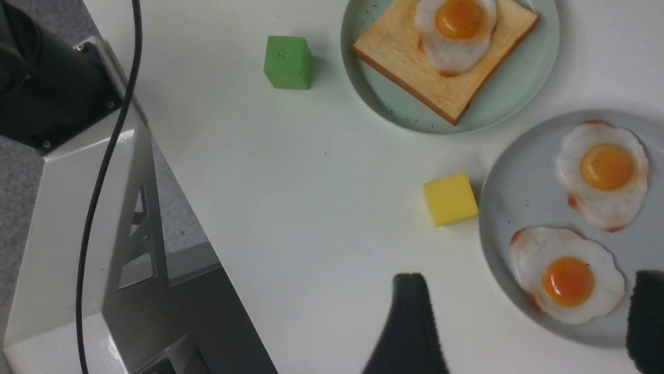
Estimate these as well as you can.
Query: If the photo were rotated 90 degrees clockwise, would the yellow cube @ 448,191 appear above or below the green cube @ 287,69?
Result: below
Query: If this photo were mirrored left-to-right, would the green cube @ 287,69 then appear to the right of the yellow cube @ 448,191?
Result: yes
